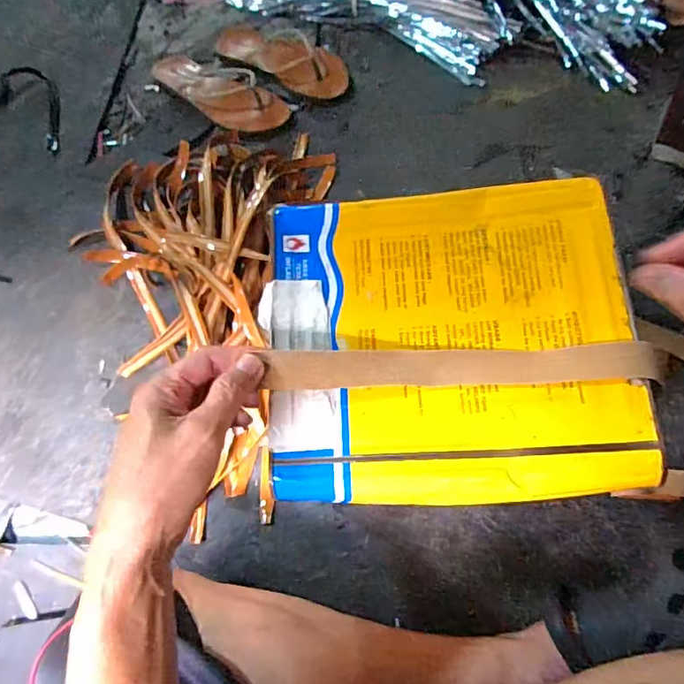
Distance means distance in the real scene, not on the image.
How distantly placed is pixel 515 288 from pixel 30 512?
61.3 centimetres

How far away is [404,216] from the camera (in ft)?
1.286

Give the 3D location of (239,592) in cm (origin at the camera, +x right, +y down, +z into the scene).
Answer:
(-9.6, 23.3, 45.7)

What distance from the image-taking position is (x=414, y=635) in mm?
448

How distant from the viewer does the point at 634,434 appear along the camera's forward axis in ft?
1.048

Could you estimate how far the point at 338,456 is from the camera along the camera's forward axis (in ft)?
1.116

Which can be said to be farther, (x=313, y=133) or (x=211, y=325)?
(x=313, y=133)

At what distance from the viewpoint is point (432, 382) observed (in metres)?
0.358

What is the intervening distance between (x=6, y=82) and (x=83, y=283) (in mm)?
436

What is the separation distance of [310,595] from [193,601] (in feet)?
0.462

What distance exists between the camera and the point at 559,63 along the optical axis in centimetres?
73.8

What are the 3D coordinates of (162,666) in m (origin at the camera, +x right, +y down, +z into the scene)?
(-0.101, 0.182, 0.276)

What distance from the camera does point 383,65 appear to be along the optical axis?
781 millimetres

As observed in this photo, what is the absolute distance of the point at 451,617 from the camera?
19.59 inches

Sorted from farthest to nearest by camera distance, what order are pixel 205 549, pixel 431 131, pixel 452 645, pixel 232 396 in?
pixel 431 131, pixel 205 549, pixel 452 645, pixel 232 396

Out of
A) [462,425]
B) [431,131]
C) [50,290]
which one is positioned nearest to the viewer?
[462,425]

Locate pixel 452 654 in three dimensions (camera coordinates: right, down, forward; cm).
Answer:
(9.9, 28.2, 44.5)

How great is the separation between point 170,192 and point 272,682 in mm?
586

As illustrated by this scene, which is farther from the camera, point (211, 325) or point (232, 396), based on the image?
point (211, 325)

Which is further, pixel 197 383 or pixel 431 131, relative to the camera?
pixel 431 131

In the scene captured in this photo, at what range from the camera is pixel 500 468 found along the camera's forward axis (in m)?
0.327

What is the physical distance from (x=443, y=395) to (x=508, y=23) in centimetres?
68.2

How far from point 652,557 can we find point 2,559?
688mm
